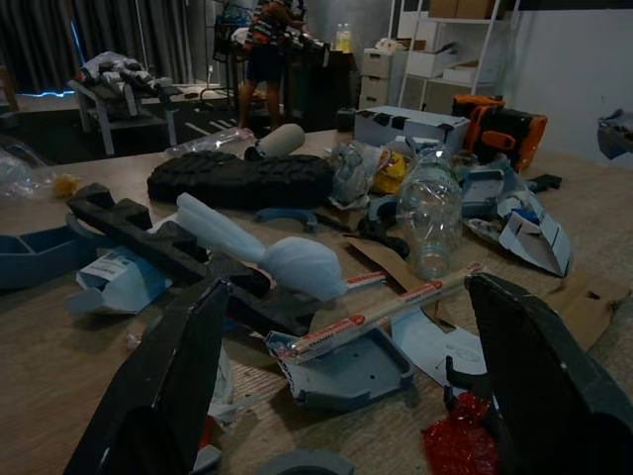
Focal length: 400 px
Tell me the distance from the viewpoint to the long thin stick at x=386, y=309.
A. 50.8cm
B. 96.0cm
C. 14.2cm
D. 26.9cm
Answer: D.
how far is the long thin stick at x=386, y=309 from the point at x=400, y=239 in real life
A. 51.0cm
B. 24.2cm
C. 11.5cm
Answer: C.
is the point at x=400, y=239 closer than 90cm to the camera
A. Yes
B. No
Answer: A.
